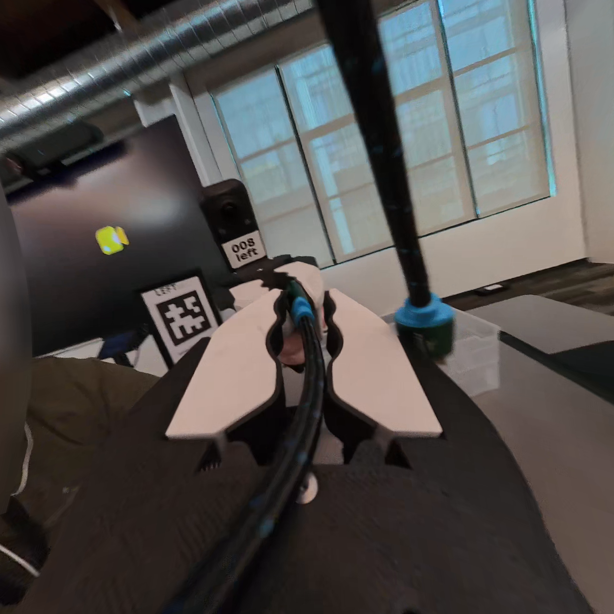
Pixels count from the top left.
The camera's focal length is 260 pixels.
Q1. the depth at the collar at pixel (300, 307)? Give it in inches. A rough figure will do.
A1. 5in

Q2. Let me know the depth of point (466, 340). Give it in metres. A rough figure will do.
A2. 0.36m

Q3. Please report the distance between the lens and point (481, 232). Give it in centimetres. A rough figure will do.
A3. 269cm

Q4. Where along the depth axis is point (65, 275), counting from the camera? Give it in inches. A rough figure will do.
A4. 61in

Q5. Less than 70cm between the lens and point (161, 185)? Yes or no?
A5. No

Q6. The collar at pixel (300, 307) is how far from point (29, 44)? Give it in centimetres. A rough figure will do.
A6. 390cm

